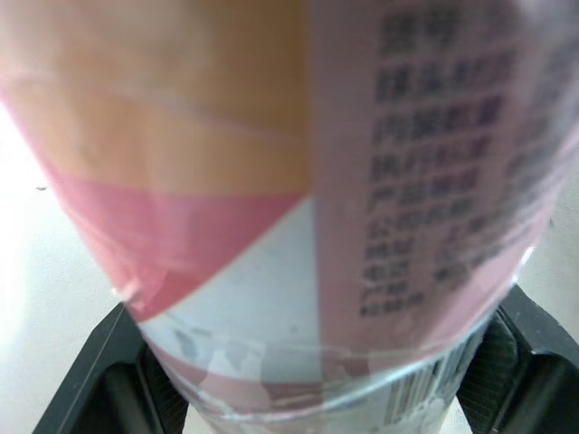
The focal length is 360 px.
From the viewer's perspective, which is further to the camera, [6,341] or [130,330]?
[6,341]

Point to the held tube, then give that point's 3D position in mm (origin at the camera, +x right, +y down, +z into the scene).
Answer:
(308, 209), at (2, -1, 48)

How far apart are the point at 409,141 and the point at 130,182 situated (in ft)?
0.130

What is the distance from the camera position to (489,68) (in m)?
0.049

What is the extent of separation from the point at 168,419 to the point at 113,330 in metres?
0.022

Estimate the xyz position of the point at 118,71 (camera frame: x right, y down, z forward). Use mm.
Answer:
(-22, -19, 45)

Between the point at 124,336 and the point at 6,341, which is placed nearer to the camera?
the point at 124,336

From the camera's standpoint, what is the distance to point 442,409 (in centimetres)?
7.3

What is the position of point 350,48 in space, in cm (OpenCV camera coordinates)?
(0.7, -2.0, 4.2)

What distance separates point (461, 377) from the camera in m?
0.071

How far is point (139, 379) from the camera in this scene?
6.3 centimetres

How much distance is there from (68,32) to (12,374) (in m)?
0.131

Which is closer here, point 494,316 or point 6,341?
point 494,316

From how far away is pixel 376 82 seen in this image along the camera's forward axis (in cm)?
4.4

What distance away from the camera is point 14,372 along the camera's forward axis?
124mm

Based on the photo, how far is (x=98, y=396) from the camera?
5.9 cm

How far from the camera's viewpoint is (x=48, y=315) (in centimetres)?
12.7
